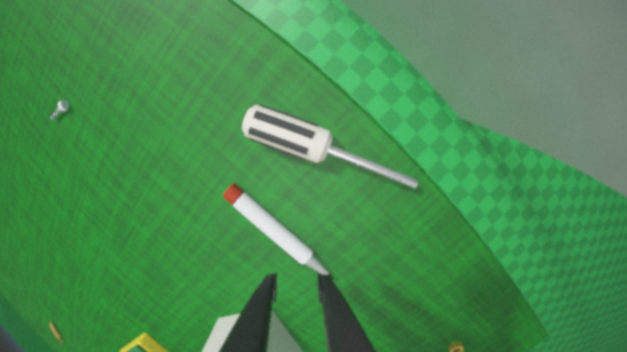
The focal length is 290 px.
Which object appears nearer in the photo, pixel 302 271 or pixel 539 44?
pixel 302 271

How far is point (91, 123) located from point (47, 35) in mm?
103

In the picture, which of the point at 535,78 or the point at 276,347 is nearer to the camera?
the point at 276,347

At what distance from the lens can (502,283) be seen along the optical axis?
7.75 inches

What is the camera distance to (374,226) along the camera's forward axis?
0.624ft

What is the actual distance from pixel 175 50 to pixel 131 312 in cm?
26.5

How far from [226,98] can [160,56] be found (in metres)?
0.056

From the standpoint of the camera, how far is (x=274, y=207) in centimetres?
19.2

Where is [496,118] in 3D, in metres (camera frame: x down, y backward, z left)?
(-0.129, -0.541, -0.393)

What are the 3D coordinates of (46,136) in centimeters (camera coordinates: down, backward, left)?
(-4.2, -19.2, 24.7)

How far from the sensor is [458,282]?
199 mm

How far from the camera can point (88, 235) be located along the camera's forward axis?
22.1 cm

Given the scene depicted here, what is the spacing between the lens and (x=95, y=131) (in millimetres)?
186

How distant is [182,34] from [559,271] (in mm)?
1564

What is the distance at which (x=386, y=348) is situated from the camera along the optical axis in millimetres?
228

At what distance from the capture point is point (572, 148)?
312 millimetres

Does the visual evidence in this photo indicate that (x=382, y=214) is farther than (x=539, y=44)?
No

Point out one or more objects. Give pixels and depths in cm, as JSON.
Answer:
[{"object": "screwdriver", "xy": [304, 140], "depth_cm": 15.6}, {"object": "marker", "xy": [272, 228], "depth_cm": 18.5}, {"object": "nut", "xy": [455, 348], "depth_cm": 21.5}]
